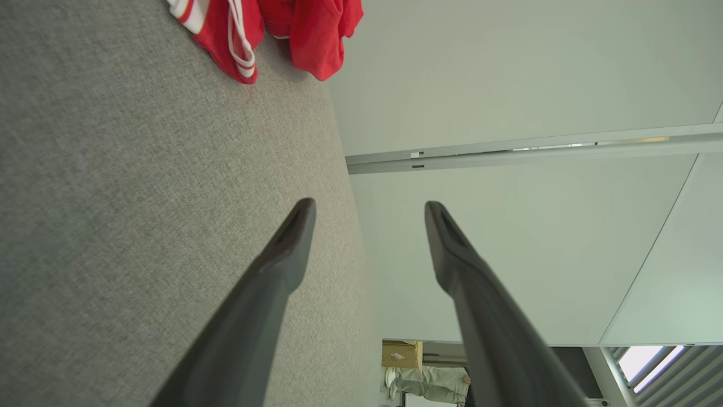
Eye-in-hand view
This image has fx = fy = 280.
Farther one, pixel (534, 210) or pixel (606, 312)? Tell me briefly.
My answer is pixel (606, 312).
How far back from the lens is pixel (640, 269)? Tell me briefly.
I'd say 792mm.
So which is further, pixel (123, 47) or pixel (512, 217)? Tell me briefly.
Pixel (512, 217) is the farther one.
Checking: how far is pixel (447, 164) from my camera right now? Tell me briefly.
Around 737mm.
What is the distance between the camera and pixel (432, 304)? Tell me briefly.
1081mm.
